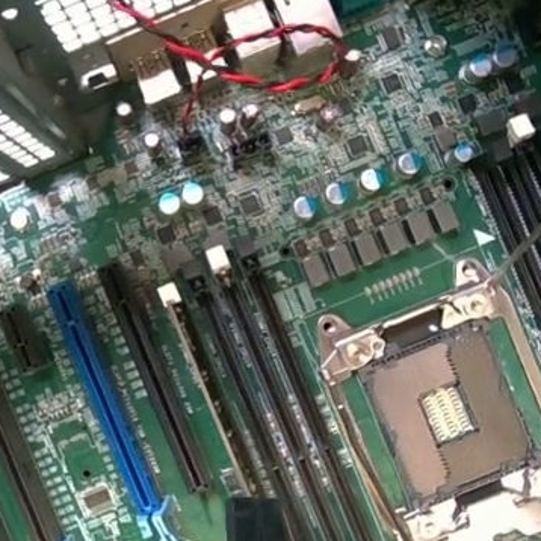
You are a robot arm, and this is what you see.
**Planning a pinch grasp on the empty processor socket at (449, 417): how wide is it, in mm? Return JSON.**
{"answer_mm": 49}

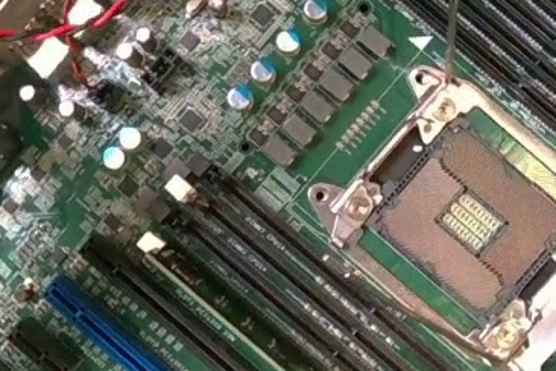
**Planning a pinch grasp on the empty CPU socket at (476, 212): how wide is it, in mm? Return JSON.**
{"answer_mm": 60}

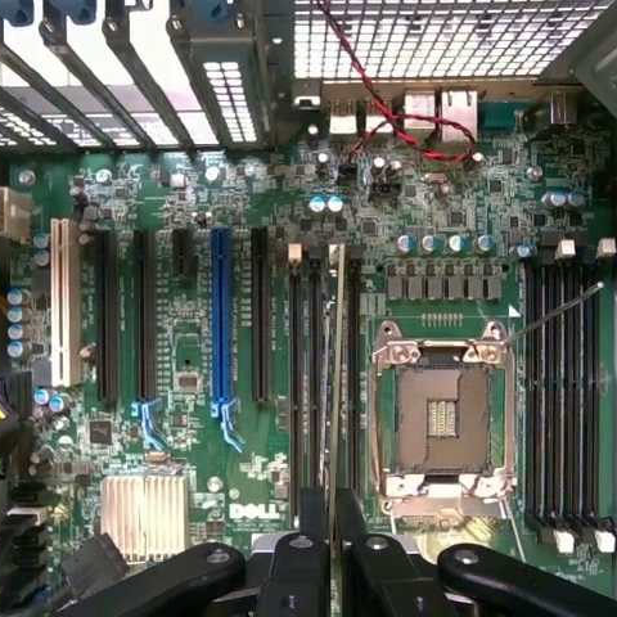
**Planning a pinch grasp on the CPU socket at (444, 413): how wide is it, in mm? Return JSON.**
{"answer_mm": 77}

